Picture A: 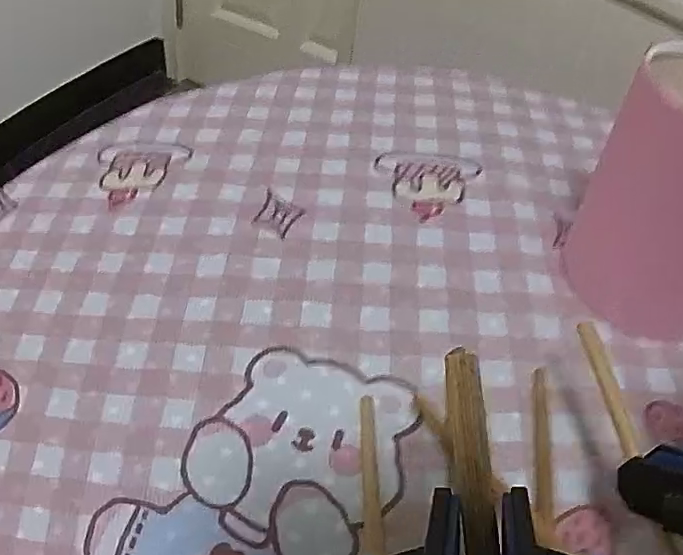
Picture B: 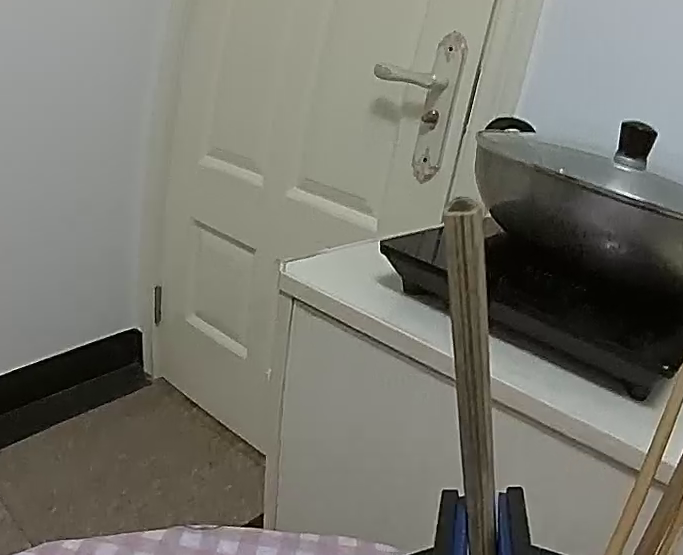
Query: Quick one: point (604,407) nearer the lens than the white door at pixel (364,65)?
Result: Yes.
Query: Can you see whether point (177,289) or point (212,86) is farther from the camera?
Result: Point (177,289), by depth.
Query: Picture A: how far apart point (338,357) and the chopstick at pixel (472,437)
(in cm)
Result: 9.4 cm or so.
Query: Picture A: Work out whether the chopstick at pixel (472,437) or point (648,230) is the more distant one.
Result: Point (648,230) is deeper.
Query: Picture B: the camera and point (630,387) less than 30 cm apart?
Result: No.
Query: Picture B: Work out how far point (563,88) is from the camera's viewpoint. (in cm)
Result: Point (563,88) sits about 84.1 cm away.
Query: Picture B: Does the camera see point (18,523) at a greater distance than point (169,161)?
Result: No.
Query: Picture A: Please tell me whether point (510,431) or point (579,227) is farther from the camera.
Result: Point (579,227) is the more distant one.
